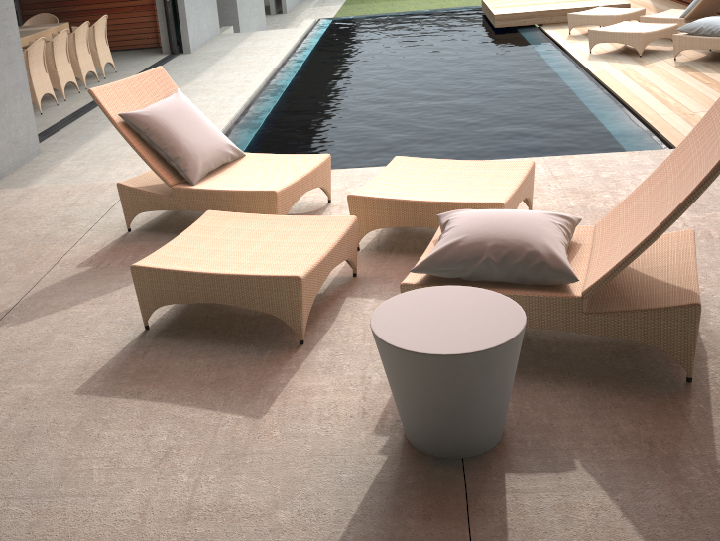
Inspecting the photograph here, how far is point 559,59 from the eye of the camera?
1051 centimetres

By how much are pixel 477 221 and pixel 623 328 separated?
0.65 meters

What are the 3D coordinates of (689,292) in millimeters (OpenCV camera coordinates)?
(1110, 67, 3062)

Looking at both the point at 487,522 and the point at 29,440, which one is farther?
the point at 29,440

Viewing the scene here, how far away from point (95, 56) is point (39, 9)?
7.51 m

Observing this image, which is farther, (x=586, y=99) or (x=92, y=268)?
(x=586, y=99)

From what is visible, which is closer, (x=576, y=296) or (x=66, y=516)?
(x=66, y=516)

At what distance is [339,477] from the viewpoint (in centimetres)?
272

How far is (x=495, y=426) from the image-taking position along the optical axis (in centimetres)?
276

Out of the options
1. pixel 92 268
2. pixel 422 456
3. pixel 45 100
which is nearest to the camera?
pixel 422 456

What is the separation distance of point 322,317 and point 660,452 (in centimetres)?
148

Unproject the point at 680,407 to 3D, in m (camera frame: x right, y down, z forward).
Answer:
(1.02, 0.43, 2.95)

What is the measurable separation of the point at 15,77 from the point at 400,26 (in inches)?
330

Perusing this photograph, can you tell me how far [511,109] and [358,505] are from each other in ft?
20.5

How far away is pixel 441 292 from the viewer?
115 inches

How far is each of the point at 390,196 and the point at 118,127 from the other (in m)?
1.57

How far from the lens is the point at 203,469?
9.20 ft

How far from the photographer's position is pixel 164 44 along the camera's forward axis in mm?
13664

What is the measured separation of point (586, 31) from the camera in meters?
12.3

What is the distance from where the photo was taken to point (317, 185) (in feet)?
16.1

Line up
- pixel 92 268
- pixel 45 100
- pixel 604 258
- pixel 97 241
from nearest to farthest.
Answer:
pixel 604 258 → pixel 92 268 → pixel 97 241 → pixel 45 100

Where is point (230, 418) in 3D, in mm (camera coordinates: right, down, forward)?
(-443, 499, 3061)

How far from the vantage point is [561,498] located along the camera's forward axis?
2.57m
